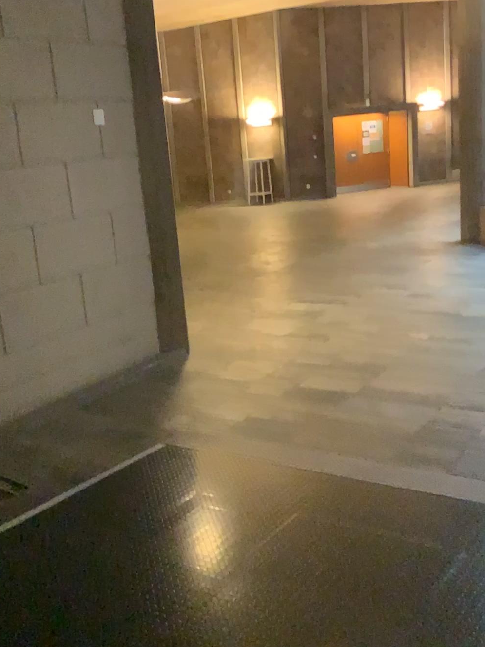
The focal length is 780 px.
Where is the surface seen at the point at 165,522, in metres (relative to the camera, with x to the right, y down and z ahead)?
(-0.34, 0.89, 3.48)

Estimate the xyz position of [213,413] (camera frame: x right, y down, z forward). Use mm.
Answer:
(-188, 576, 4981)

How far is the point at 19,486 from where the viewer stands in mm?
4060

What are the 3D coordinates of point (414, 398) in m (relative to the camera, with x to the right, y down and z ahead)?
(1.10, 0.48, 4.99)

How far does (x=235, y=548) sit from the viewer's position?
10.5 feet

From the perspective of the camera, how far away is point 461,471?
3.90m

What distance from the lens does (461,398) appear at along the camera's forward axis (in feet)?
16.2

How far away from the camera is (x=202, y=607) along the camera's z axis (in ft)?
9.13

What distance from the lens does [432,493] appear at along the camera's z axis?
3.68 metres

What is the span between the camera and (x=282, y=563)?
10.1ft

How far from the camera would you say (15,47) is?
495 centimetres

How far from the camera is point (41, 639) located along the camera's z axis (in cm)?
262
